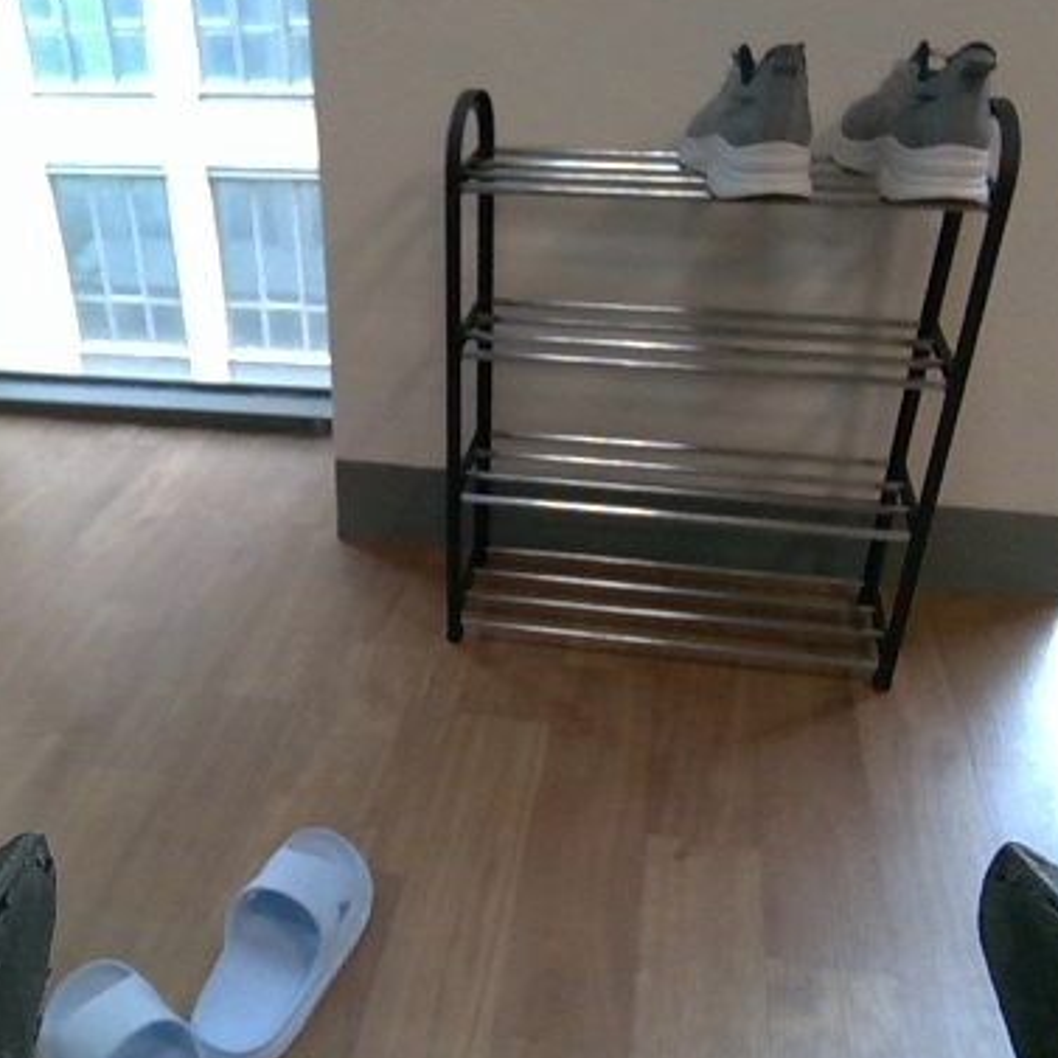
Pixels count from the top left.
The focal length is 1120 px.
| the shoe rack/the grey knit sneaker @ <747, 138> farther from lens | the shoe rack |
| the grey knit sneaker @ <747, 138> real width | 0.10 m |
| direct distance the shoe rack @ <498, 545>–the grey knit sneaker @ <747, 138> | 0.56 m |
